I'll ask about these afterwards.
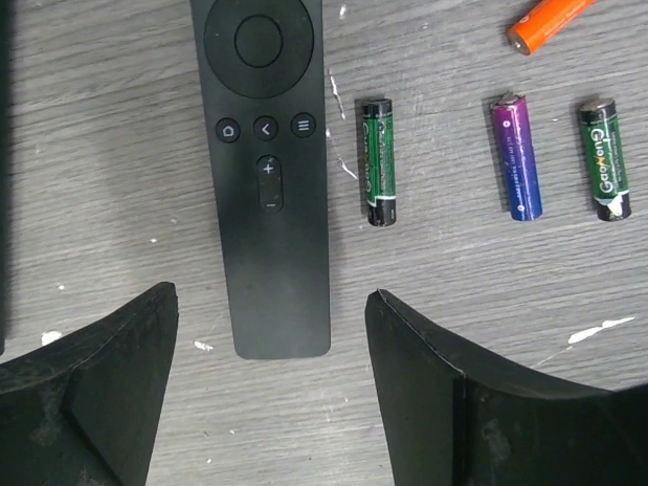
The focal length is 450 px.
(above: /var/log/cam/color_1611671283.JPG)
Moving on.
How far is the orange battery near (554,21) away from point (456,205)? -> 6.4 cm.
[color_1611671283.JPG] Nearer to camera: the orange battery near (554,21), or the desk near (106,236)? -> The orange battery.
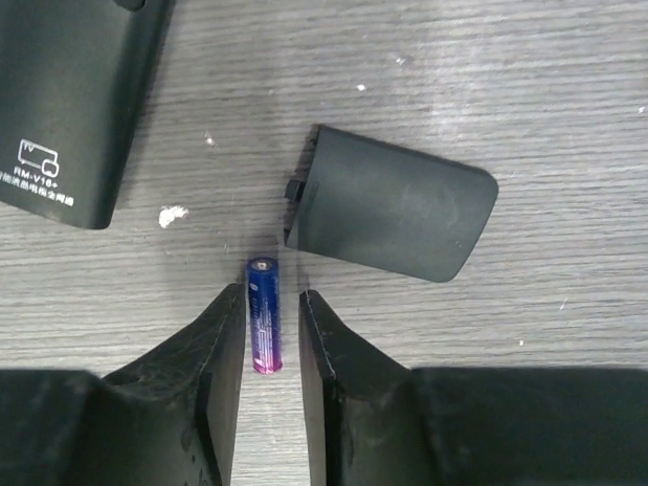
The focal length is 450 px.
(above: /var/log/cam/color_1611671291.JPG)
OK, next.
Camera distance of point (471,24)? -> 12.1 cm.
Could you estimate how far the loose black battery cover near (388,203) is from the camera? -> 13.4 cm.
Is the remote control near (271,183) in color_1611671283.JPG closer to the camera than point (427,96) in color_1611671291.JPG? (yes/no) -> No.
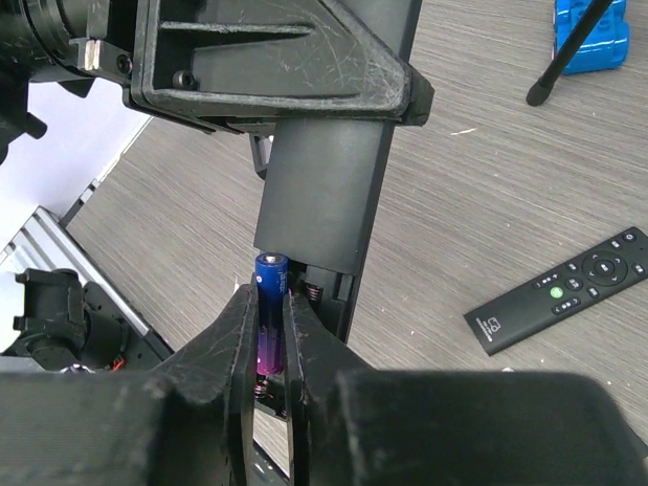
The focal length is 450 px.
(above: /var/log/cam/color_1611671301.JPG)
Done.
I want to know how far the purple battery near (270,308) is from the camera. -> 13.6 cm.
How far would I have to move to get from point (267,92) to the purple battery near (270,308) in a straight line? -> 6.5 cm.
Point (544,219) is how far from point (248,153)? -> 34.2 cm.
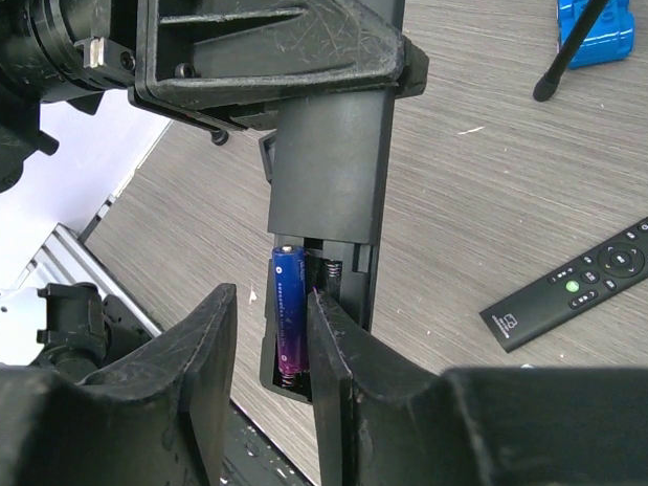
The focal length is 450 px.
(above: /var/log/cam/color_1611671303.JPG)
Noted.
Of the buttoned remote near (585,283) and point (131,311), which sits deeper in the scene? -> Point (131,311).
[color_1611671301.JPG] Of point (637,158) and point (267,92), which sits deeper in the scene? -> Point (637,158).
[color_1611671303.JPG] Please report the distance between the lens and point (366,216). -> 13.8 cm.
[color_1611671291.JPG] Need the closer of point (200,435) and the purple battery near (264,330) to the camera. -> Point (200,435).
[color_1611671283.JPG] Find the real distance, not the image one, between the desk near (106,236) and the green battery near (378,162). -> 10.4 cm.
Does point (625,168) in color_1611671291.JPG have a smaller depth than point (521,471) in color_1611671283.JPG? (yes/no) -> No.
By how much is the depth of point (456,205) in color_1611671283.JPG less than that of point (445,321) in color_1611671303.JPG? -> 24.7 cm.
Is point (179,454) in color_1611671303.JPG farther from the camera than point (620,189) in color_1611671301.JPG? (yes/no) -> No.
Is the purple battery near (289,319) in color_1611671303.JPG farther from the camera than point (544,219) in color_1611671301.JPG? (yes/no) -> No.
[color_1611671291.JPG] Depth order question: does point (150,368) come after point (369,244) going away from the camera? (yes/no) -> No.
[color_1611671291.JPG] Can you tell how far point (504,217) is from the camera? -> 14.8 cm.
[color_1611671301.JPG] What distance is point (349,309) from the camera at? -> 14.0 cm.
